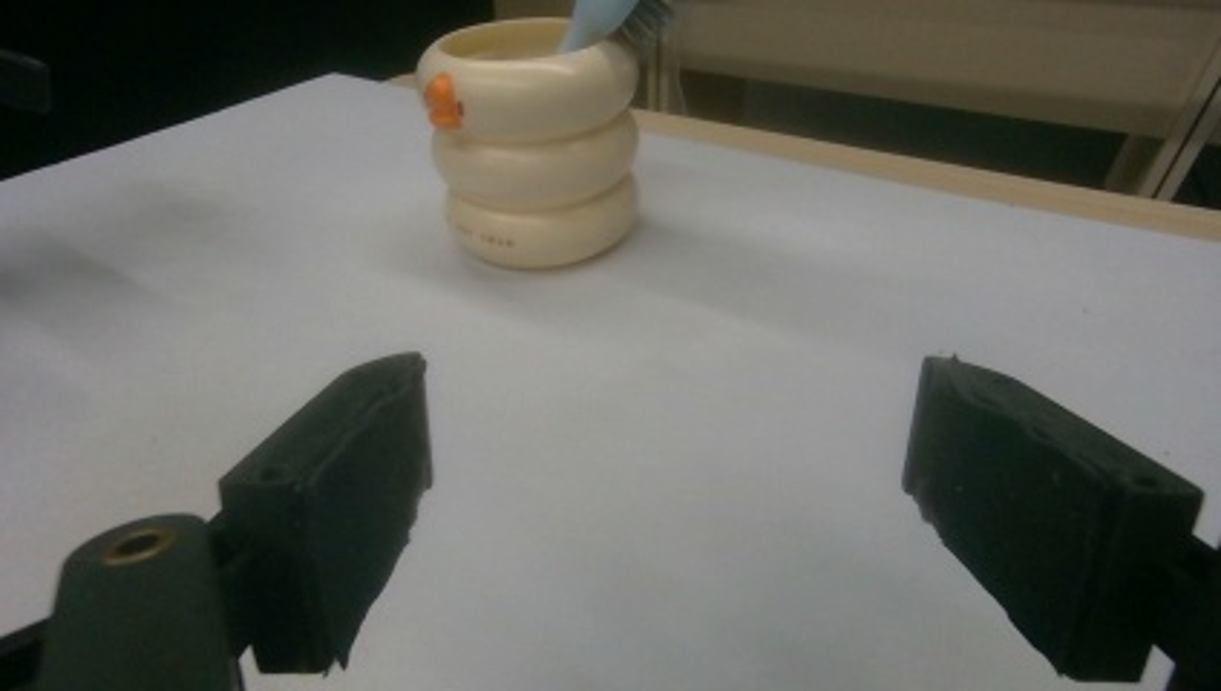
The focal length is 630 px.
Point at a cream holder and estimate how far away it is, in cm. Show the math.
Position in the image: (537, 136)
Edge pixels: (433, 143), (634, 143)
Size in the image = 634 - 433 = 201 px
Real size ≈ 9.5 cm
Distance = focal length × real size / size in the image = 630 × 9.5 / 201 = 29.8 cm
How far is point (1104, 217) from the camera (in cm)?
35.9
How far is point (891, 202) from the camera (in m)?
0.364
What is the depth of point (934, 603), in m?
0.177
